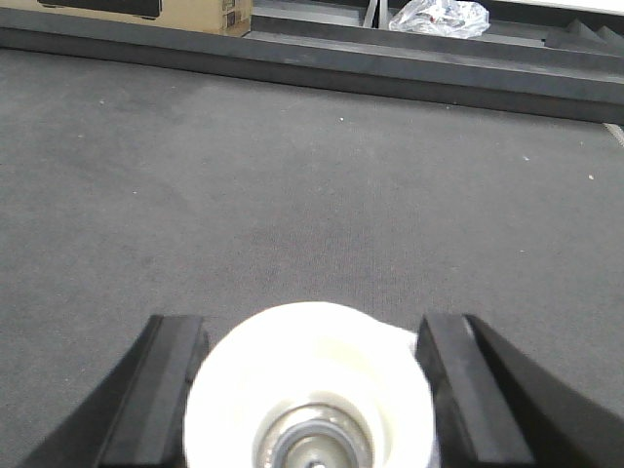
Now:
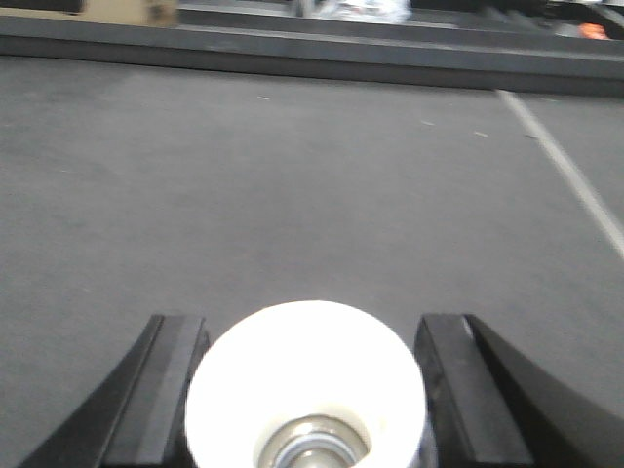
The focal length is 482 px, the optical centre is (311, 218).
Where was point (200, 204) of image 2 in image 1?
[273, 240]
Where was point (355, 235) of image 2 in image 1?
[448, 294]
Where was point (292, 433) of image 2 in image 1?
moved
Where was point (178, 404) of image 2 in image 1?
on the gripper
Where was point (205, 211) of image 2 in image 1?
[278, 249]
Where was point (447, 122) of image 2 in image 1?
[546, 158]
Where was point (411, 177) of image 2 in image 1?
[510, 224]
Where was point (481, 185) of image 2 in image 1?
[592, 240]
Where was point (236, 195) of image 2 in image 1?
[312, 233]
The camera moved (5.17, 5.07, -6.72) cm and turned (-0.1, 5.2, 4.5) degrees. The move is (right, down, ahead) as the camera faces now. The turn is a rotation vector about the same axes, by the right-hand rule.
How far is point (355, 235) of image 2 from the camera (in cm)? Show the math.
In image 1: (448, 294)
Lens distortion: small
With the camera's turn undone = (448, 294) rotated by (0.1, -5.2, -4.5) degrees = (407, 282)
Disparity in x = 407 − 355 = 52 px
Pixels from centre = 407 − 311 = 96 px
Depth = (focal length × move right − pixels from centre × move ahead) / disparity = (482 × 5.17 − 96 × (-6.72)) / 52 = (2491.94 − (-645.12)) / 52 = 3137.06 / 52 = 60.3 cm
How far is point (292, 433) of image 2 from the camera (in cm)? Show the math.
In image 1: it moved, so can't triangulate
Depth ≈ 11.8 cm
